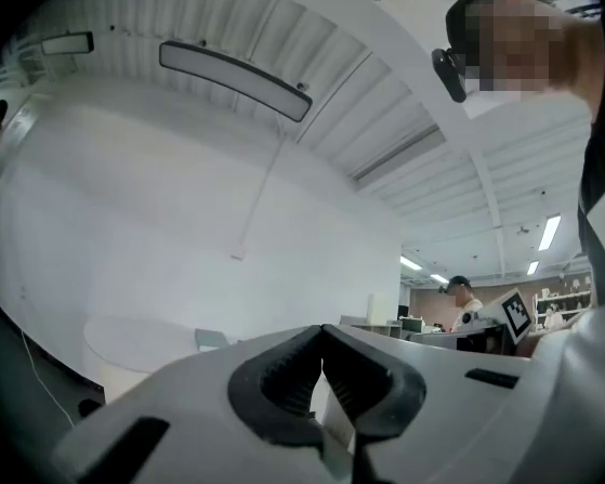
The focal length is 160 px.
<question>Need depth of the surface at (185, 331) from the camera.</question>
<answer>0.863 meters.</answer>
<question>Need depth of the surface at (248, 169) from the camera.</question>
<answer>1.315 meters.</answer>
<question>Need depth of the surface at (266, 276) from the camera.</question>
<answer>1.206 meters.</answer>
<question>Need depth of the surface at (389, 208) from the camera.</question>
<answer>2.213 meters.</answer>
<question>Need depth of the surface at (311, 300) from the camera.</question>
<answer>1.328 meters.</answer>
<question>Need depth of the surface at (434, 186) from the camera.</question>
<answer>1.657 meters.</answer>
